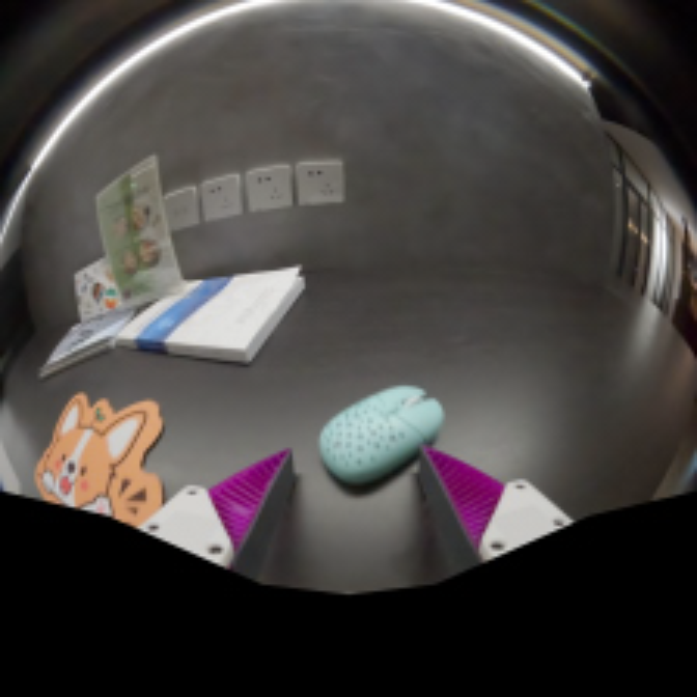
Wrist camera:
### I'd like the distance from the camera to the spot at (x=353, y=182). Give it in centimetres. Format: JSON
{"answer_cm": 46.4}

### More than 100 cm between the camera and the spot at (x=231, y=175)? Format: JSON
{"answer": false}

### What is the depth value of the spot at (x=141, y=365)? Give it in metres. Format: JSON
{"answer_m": 0.310}

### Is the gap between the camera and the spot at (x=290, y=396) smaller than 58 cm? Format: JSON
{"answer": true}

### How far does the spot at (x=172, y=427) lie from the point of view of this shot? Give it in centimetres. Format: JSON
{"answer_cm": 22.2}

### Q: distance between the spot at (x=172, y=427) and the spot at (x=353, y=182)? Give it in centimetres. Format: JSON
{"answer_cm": 50.7}

